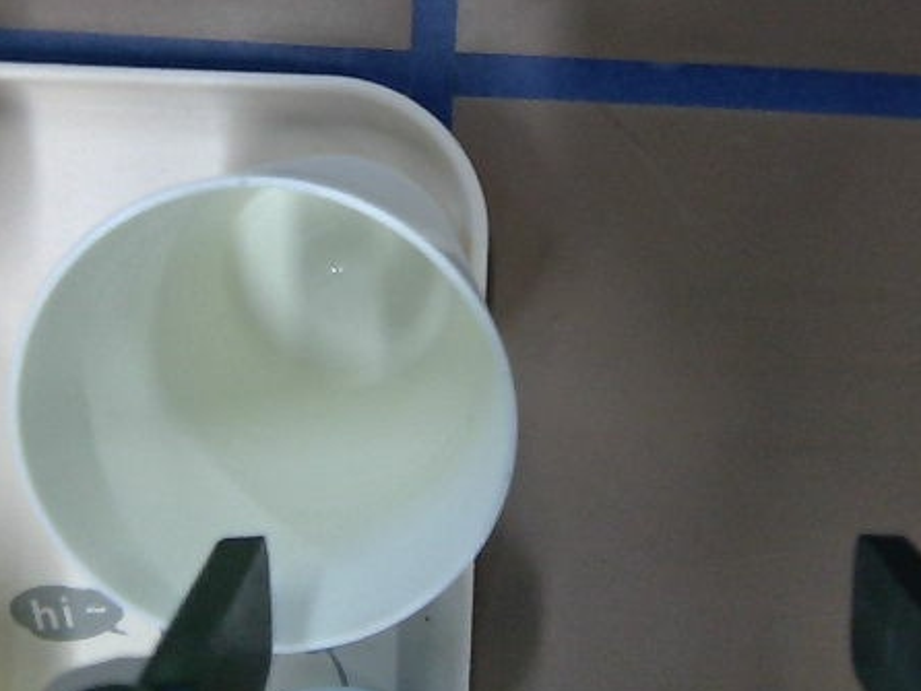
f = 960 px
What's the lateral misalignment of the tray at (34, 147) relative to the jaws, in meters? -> Left: 0.118 m.
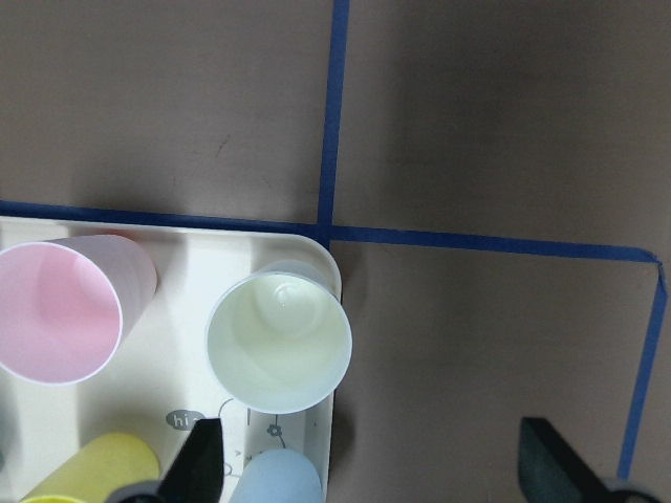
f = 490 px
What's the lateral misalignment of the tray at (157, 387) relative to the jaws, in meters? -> Left: 0.141 m.
